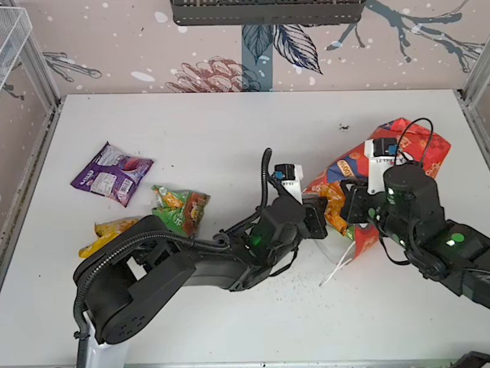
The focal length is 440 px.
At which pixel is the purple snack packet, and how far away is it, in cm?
(111, 174), 101.5 cm
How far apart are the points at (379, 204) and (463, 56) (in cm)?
69.8
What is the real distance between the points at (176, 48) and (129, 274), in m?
0.735
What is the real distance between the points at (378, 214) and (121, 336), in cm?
40.9
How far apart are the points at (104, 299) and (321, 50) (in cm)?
88.0
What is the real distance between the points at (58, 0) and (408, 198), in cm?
89.4
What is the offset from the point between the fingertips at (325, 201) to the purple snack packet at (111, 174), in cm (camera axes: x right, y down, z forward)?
-47.0, -4.4, 13.1
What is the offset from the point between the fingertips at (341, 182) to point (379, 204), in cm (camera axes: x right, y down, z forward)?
3.0, 2.1, -12.6
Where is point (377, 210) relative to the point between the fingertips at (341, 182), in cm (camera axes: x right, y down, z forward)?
2.6, 3.0, -13.0
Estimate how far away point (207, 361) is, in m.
0.807
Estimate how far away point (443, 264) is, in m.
0.564
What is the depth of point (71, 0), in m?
1.046
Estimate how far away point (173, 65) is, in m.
1.199
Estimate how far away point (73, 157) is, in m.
1.097
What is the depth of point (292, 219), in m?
0.691
